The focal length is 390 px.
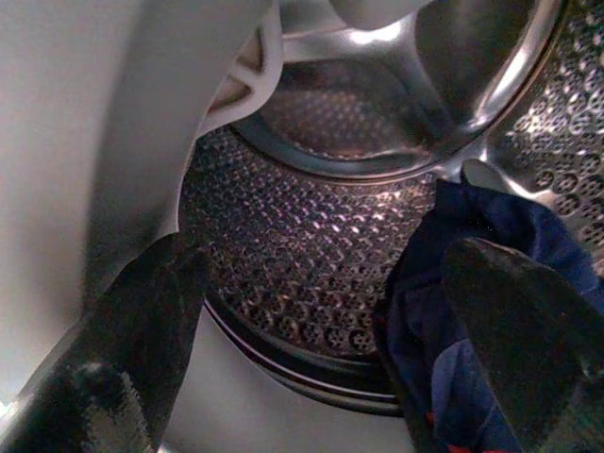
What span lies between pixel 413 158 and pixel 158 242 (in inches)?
23.26

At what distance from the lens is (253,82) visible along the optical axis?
0.355ft

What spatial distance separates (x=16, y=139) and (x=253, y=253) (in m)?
0.418

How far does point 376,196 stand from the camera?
1.993 ft

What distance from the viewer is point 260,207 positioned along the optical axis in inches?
21.49

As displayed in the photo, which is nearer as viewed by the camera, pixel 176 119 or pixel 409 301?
pixel 176 119

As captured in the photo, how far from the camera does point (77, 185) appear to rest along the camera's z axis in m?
0.079

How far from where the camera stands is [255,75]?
4.17 inches

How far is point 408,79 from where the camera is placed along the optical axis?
50.4cm

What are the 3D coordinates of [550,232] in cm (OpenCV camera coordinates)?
(16.5, 0.3, 25.4)

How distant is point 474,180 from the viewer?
52.4 centimetres

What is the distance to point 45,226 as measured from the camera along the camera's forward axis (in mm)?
81

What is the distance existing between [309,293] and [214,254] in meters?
0.123

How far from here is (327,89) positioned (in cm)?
53.0

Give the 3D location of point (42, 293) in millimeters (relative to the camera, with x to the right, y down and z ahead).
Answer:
(-58, 15, 85)

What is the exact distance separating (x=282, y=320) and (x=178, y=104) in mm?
372

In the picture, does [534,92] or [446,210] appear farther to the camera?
[534,92]

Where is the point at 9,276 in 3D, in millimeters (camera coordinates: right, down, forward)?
(-63, 11, 81)

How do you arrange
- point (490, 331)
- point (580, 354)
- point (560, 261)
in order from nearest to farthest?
point (580, 354) → point (490, 331) → point (560, 261)

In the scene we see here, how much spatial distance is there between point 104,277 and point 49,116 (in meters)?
0.038

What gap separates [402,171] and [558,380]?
595mm

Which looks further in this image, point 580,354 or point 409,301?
point 409,301

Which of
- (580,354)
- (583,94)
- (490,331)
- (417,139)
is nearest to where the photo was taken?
(580,354)
